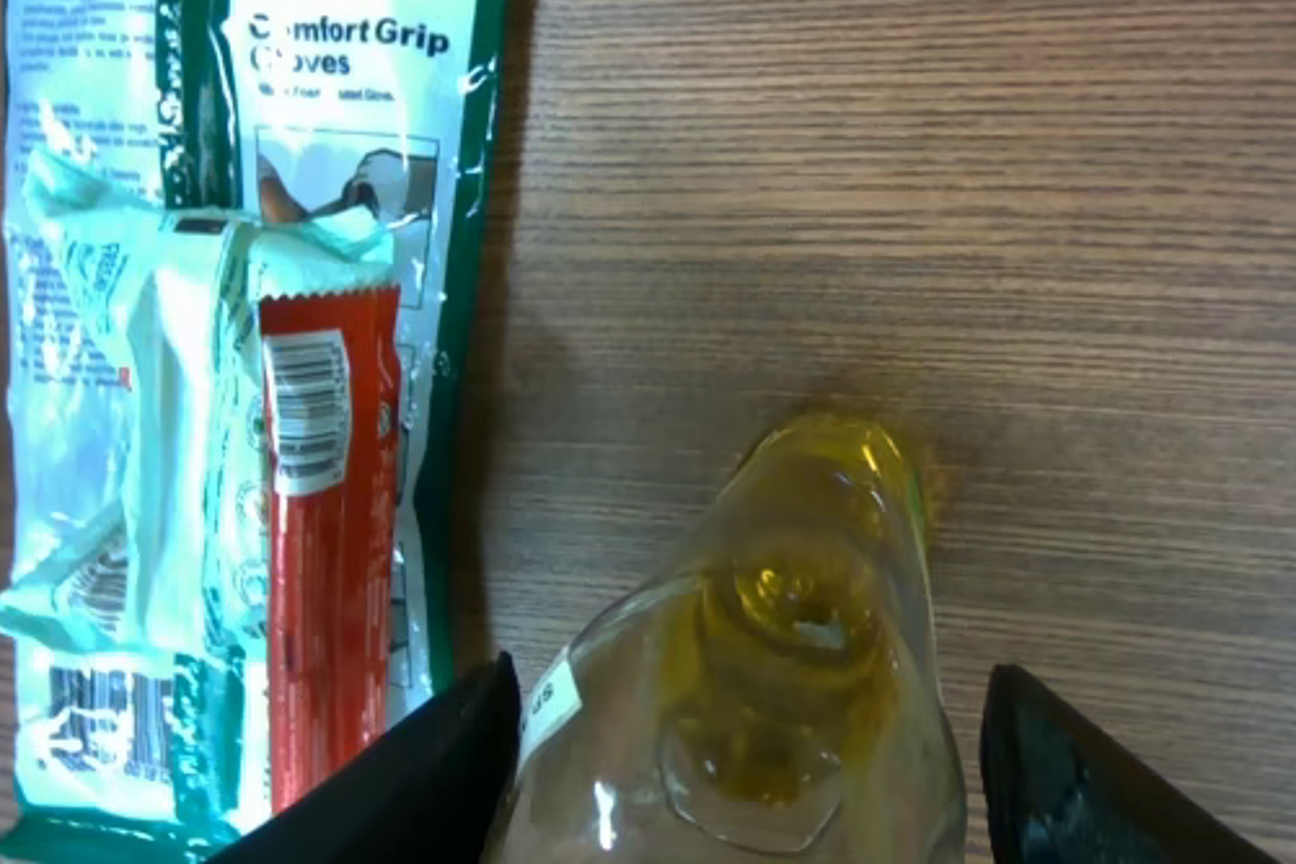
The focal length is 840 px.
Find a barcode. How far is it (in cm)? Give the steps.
Position in the image: (306, 363)
Endpoints: (304, 334), (317, 489)
Size in pixels = √((317 - 304)² + (489 - 334)²) = 156 px
Actual size ≈ 3.1 cm
Depth = focal length · actual size / size in pixels = 840 · 3.1 / 156 = 16.7 cm
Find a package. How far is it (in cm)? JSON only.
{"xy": [254, 73], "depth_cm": 19.5}
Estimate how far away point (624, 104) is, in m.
0.195
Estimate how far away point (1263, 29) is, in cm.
16.8
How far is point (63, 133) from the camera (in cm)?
20.8
